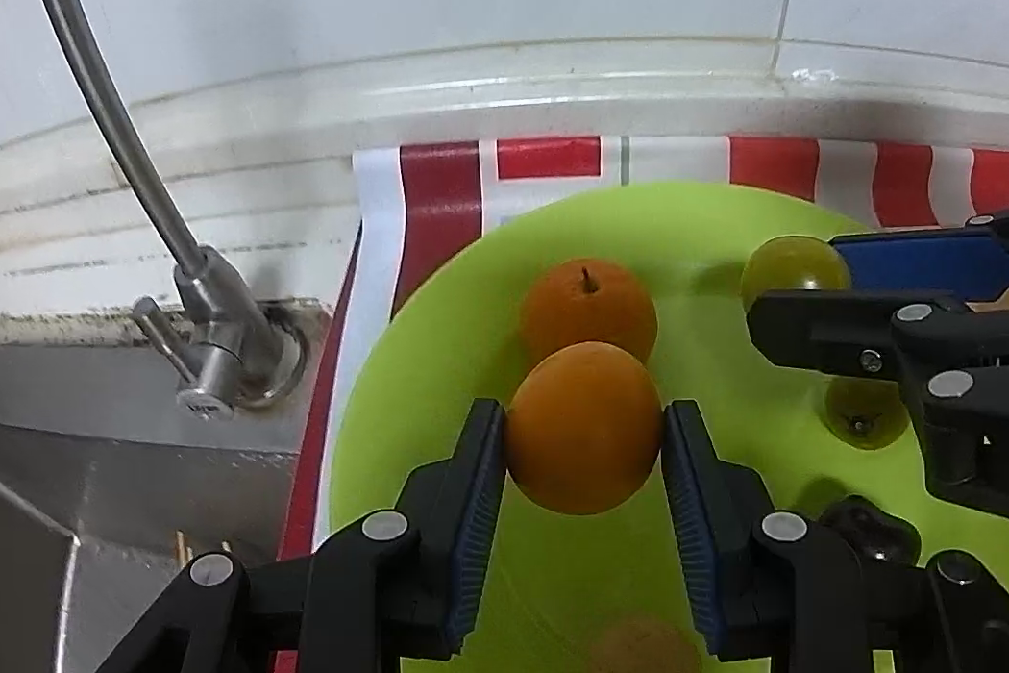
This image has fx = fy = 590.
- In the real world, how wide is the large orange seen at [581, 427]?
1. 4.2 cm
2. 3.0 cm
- 2.
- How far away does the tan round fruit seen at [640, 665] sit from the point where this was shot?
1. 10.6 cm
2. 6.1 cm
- 1.
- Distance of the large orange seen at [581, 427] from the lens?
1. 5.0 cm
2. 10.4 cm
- 2.
